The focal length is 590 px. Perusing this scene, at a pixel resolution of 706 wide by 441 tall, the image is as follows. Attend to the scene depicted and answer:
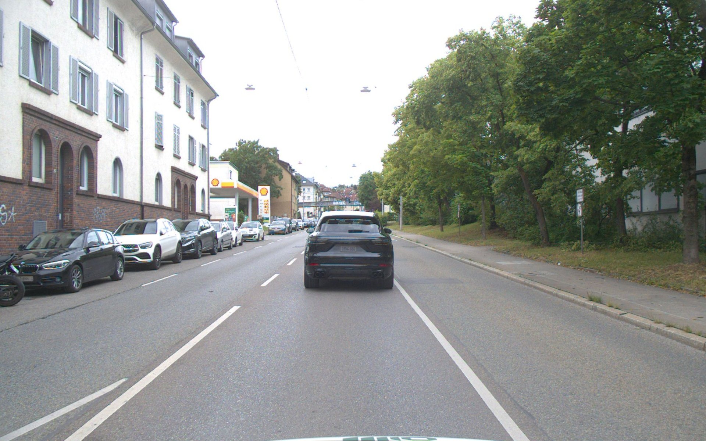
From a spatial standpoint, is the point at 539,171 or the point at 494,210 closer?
the point at 539,171

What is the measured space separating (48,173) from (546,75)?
17.1 meters

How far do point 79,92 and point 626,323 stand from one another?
72.3ft

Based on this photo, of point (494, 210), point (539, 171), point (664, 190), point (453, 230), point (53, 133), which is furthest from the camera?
point (453, 230)

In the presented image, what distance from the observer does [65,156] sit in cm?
2233

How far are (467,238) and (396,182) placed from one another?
2779 cm

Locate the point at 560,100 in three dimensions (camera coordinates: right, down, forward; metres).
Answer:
(4.38, -2.40, 12.91)

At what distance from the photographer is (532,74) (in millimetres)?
13482

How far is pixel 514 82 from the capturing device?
45.3 feet

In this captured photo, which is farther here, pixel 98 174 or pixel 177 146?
pixel 177 146

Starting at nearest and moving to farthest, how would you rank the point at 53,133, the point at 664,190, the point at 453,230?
the point at 664,190 < the point at 53,133 < the point at 453,230

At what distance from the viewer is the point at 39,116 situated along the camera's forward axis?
65.8 feet

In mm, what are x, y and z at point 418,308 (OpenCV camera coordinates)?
(1028, 1507, 10261)

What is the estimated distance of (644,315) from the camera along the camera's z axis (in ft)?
29.5

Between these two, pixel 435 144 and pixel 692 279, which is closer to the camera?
pixel 692 279

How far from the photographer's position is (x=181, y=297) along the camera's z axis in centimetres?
1208

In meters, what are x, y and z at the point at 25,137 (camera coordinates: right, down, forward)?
(-10.83, -2.46, 19.33)

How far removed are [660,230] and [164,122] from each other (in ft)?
84.3

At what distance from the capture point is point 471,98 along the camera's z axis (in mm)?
23529

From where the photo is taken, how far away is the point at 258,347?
7105 millimetres

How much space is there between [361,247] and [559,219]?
14.6m

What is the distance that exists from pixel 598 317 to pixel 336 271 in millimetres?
5019

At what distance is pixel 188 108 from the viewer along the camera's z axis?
1553 inches
